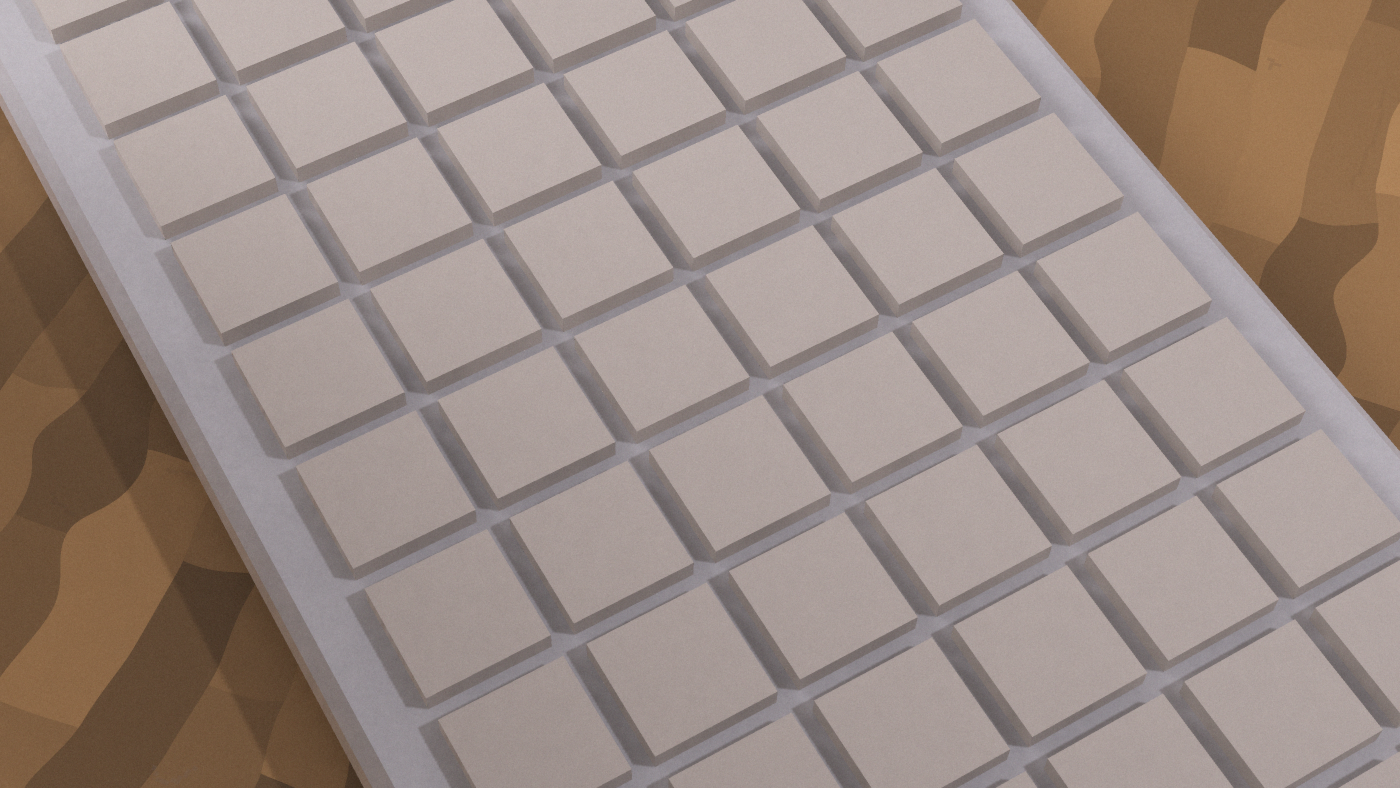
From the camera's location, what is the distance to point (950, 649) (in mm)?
263

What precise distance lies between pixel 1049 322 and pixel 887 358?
0.070 ft

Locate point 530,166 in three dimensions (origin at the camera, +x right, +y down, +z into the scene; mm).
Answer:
(-22, -30, 296)

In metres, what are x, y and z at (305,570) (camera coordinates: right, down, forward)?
(-0.047, 0.021, 0.267)

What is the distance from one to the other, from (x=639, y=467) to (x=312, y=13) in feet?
0.274

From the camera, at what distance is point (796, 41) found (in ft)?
1.010

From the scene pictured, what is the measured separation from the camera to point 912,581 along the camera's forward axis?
0.876 ft

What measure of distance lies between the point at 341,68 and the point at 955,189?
8.4 cm

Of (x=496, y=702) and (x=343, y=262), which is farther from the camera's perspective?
(x=343, y=262)

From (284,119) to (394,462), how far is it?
56 mm

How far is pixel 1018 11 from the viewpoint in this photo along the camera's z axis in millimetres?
317

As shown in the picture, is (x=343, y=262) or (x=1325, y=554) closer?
(x=1325, y=554)

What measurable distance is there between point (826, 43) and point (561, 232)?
0.048m

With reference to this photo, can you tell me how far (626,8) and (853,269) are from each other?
0.168 feet

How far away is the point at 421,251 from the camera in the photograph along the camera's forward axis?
29.0 cm

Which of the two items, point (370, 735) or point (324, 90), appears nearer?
point (370, 735)

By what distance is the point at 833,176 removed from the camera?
11.64 inches

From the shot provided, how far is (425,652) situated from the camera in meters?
0.258

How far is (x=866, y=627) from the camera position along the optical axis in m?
0.261

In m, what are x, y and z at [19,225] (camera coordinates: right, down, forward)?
(-0.094, -0.023, 0.310)

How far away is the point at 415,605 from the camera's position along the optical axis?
0.261 metres
